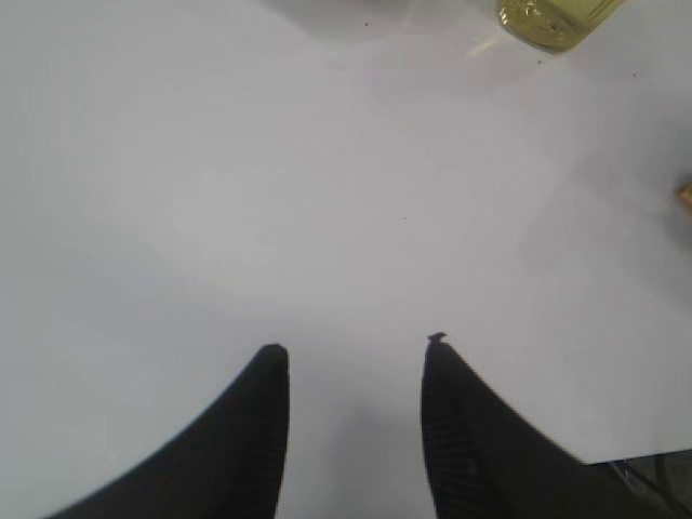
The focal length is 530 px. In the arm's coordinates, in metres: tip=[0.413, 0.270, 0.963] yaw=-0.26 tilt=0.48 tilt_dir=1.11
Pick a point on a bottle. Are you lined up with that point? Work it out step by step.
Bottle: at (554, 24)
Where the gripper would land: (316, 329)
Gap right in the picture ≈ 0.144 m
Gap up in the picture ≈ 0.190 m
Picture right, in the arm's axes = (cos(yaw), sin(yaw)) = (cos(-0.26), sin(-0.26)) = (0.966, -0.257)
Picture up, in the arm's axes = (-sin(yaw), cos(yaw)) = (0.257, 0.966)
Move = gap right × picture right + gap up × picture up = 0.144 × (0.966, -0.257) + 0.190 × (0.257, 0.966) = (0.188, 0.147) m
Target = tip + move = (0.413, 0.270) + (0.188, 0.147) = (0.601, 0.417) m
Distance to move = √(0.188² + 0.147²) = 0.239 m
Lined up (within 0.02 m)? 0.239 ≥ 0.02, so no
